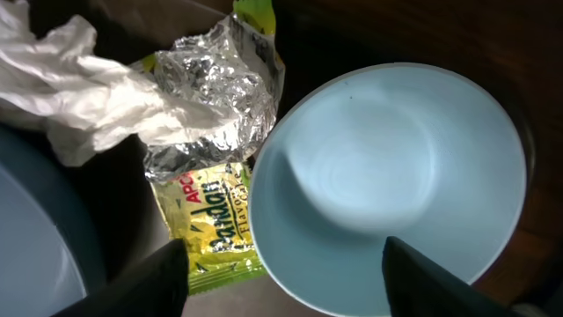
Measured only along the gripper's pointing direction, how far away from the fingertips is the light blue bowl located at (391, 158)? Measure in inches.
Estimated 3.1 in.
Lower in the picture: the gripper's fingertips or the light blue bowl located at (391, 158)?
In the picture, the gripper's fingertips appear lower than the light blue bowl located at (391, 158).
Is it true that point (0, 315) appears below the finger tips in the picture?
Yes.
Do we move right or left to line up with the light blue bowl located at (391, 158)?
My answer: right.
